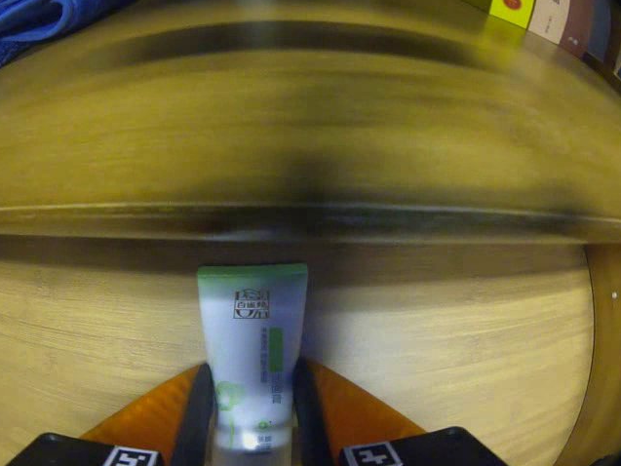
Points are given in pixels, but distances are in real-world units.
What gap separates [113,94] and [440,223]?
78 mm

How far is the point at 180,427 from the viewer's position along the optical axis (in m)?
0.079

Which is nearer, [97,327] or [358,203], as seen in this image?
[358,203]

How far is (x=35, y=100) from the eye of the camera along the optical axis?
0.060m

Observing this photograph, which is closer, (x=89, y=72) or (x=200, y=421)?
(x=89, y=72)

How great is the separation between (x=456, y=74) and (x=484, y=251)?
15.2cm

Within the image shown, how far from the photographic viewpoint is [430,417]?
0.143m

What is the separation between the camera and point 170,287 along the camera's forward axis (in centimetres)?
16.5

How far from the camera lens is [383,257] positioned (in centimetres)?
18.2

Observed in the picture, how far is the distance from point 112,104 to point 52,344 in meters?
0.183

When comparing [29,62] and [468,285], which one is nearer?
[29,62]

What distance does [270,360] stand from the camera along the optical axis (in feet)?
0.396

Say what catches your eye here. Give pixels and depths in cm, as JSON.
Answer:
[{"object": "squeeze tube", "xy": [252, 338], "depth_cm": 12.1}, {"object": "wooden countertop", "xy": [263, 125], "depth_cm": 5.5}, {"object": "open drawer", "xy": [60, 338], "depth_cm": 14.3}]

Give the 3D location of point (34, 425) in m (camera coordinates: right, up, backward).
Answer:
(-0.176, -0.150, -0.111)

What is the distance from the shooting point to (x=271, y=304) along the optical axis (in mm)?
123

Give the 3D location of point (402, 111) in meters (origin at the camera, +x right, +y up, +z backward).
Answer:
(0.020, 0.028, -0.060)

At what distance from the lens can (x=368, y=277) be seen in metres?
0.176

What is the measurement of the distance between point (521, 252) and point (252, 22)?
22.0 centimetres
